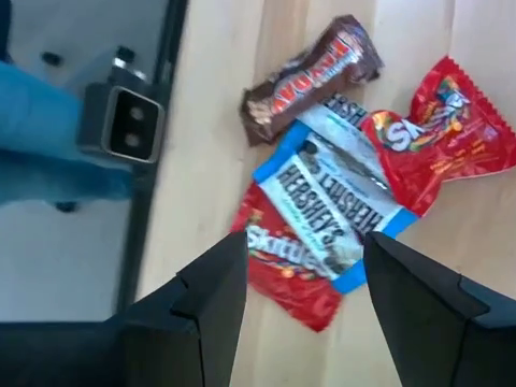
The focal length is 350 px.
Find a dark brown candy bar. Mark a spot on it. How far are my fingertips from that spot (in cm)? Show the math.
Where the fingertips would meet: pixel (316, 250), depth ≈ 10.9 cm
Dark brown candy bar: pixel (340, 63), depth ≈ 19.9 cm
Ahead = object depth - fingertip depth = 19.9 - 10.9 = 9.0 cm
Right of the fingertips ≈ 2.3 cm
Down from the fingertips ≈ -9.1 cm
Total distance = √(ahead² + right² + down²) = √(9.0² + 2.3² + (-9.1)²) = 13.0 cm
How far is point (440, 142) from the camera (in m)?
0.18
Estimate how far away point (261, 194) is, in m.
0.23
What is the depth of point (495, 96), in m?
0.19
